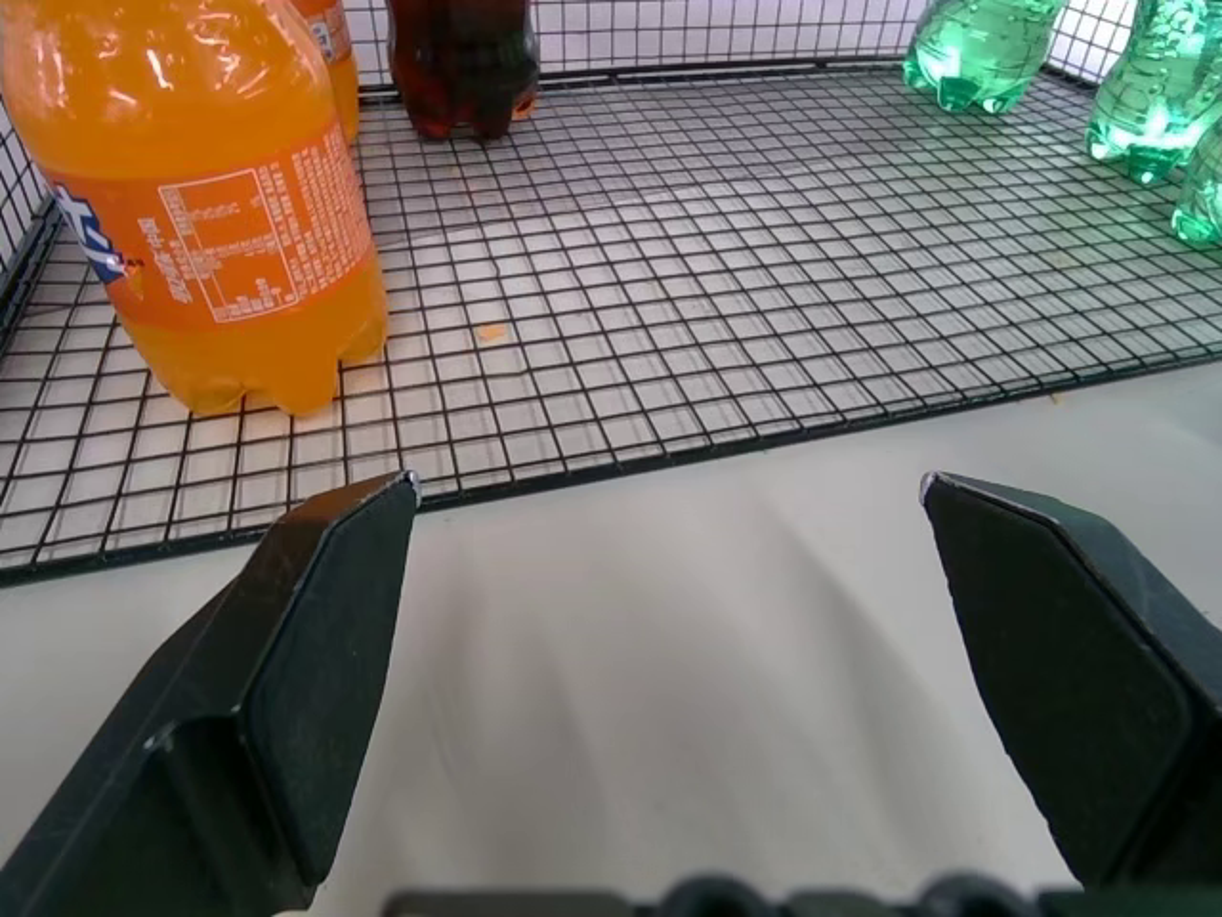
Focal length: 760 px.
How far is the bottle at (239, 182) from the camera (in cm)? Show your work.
True size ≈ 6.0 cm
Edges: (76, 229), (345, 152)
Size in pixels = sqrt((345 - 76)^2 + (229 - 152)^2) = 280 px
Distance = focal length * true size / size in pixels = 760 * 6.0 / 280 = 16.3 cm
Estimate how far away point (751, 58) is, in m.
0.44
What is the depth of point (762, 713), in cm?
15.0
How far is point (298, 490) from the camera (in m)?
0.19
